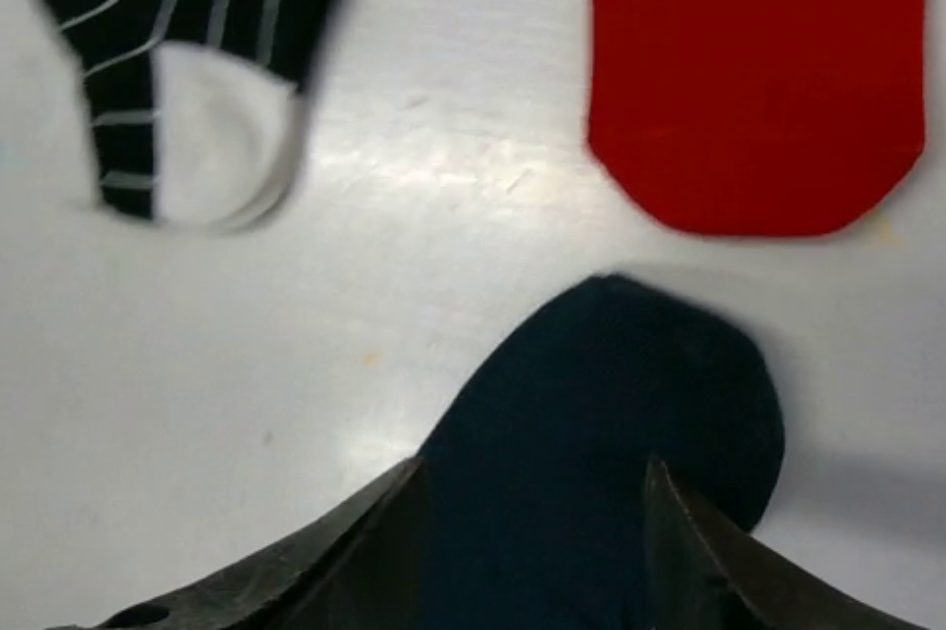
Estimate the straight-line distance from the gripper tips to the sock at (756, 105).

106 millimetres

